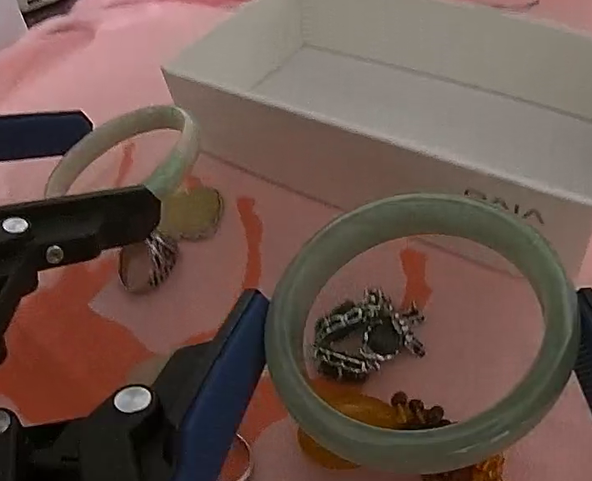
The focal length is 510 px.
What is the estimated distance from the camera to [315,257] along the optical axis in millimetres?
128

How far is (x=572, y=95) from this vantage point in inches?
7.53

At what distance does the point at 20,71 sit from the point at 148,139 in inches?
7.00

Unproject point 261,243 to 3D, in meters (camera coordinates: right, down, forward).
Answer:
(-0.014, 0.001, 0.201)

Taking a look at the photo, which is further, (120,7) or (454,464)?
(120,7)

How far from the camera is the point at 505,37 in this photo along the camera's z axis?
194 mm

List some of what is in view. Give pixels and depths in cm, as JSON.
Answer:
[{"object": "open white box", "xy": [387, 157], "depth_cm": 15.9}]

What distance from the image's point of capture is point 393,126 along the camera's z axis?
0.222 metres

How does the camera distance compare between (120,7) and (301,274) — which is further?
(120,7)

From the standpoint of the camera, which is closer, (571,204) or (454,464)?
(454,464)

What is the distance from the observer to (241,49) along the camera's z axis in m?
0.244

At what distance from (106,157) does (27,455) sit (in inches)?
8.25

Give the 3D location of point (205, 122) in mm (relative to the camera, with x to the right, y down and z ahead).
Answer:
(-41, -50, 219)

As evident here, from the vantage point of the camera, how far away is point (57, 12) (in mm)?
453

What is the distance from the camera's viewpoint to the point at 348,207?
197 millimetres

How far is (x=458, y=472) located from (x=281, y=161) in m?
0.132

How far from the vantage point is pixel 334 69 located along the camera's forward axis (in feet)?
0.848

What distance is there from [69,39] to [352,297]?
0.326 metres
